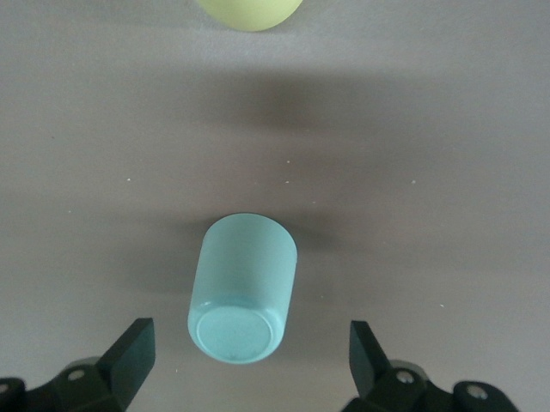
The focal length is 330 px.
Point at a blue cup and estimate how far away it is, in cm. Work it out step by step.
Position in the image: (249, 253)
Opposite edges: (228, 362), (257, 215)
Span in pixels = √((257 - 228)² + (362 - 215)²) = 150 px
Physical span ≈ 10.1 cm
Depth = focal length × physical span / span in pixels = 330 × 10.1 / 150 = 22.2 cm
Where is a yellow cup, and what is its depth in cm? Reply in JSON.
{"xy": [241, 15], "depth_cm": 15.9}
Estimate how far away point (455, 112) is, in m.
0.214
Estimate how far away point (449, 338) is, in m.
0.296
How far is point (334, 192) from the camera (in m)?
0.241
